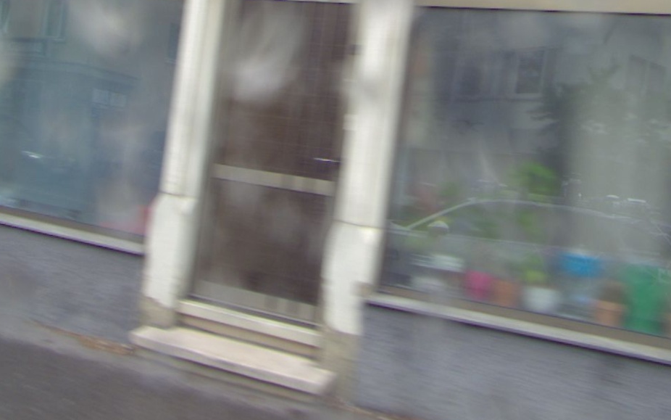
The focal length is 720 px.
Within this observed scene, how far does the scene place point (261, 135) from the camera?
535cm

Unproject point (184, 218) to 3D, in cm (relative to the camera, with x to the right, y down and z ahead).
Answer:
(-96, 5, 454)

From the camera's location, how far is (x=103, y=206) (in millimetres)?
5468

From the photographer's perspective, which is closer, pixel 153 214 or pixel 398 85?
pixel 398 85

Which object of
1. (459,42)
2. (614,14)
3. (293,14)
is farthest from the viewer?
(293,14)

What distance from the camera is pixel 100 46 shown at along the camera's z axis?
5453 mm

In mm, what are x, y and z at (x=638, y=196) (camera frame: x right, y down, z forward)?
(1717, -76, 4131)

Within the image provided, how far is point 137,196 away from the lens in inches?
212

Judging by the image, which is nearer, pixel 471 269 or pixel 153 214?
pixel 471 269

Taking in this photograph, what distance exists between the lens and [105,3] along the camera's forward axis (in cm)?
546

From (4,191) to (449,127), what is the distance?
3.56m

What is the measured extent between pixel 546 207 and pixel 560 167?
9.4 inches

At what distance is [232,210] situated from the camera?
510cm

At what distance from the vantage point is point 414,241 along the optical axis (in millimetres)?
4308

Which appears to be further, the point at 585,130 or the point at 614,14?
the point at 585,130

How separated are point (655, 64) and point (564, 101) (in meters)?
0.65

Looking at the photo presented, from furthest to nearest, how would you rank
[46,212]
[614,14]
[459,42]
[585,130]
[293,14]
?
[46,212] → [293,14] → [459,42] → [585,130] → [614,14]

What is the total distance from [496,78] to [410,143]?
63 cm

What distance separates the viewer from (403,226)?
14.2ft

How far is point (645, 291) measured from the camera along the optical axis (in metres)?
3.88

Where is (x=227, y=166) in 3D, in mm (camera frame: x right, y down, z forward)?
(-732, -285, 4827)

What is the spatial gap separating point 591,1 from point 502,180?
3.60 ft

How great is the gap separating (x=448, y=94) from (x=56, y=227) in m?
2.86
